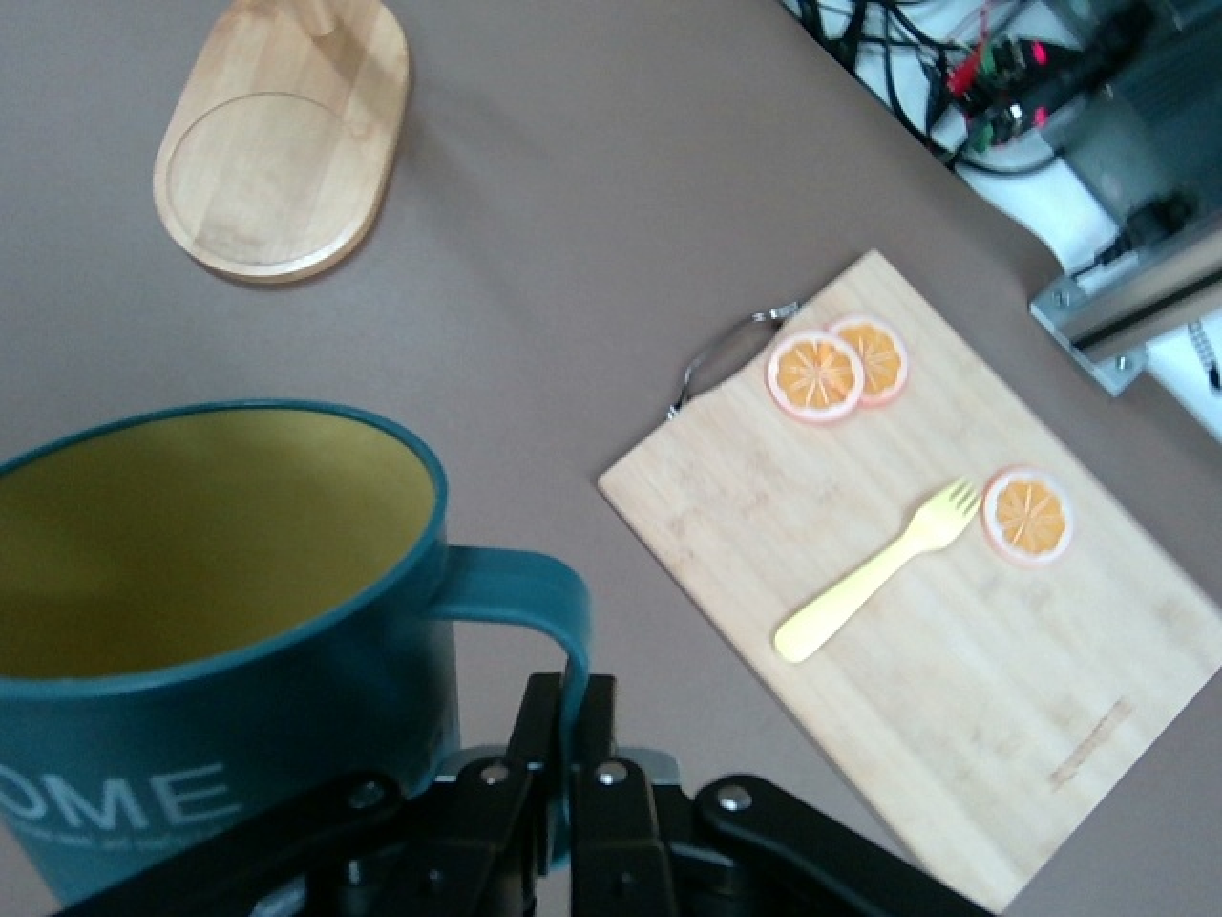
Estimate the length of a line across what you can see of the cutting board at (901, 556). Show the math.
Physical size ~ 32.4 cm
Endpoints: (732, 376), (1114, 783)
Size in pixels = sqrt((1114 - 732)**2 + (783 - 376)**2) = 558 px
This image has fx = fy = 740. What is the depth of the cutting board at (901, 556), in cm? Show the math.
Distance from the camera = focal length * physical size / size in pixels = 740 * 32.4 / 558 = 43.0 cm
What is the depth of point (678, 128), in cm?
50.2
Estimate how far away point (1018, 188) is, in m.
0.523
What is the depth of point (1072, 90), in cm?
49.4
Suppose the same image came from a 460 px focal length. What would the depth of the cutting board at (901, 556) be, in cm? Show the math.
Distance from the camera = focal length * physical size / size in pixels = 460 * 32.4 / 558 = 26.7 cm
